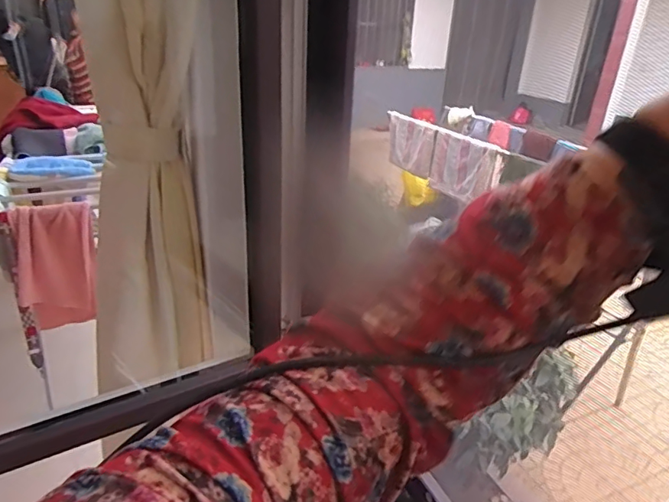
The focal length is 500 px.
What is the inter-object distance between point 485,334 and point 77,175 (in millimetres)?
1790

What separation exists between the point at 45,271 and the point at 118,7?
3.101 ft

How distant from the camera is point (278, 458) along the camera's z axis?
22.1cm

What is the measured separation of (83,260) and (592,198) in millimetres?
1578

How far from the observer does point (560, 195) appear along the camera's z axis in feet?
0.808

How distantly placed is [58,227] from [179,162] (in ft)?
2.629

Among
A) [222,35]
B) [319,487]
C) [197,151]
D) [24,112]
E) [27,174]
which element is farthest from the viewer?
[24,112]

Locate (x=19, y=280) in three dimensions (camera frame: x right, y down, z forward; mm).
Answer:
(-918, 86, 1430)

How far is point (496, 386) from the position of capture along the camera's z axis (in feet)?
0.922

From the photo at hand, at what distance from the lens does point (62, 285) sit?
4.966 ft

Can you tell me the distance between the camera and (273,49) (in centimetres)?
72.3

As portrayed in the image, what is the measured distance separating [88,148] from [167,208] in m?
1.308

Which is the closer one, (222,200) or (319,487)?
(319,487)

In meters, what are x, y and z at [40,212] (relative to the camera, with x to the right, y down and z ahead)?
(-0.851, -0.112, 1.423)

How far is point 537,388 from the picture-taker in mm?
1738

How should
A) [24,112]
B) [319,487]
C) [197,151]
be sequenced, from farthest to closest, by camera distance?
[24,112] → [197,151] → [319,487]

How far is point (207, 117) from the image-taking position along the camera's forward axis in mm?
848

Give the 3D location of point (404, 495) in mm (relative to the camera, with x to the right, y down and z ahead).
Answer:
(105, 365, 747)

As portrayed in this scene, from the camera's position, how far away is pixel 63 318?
5.102 feet

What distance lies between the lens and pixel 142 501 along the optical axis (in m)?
0.193

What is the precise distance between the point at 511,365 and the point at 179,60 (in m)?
0.706

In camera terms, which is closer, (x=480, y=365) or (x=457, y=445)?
(x=480, y=365)

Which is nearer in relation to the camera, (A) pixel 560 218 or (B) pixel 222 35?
(A) pixel 560 218
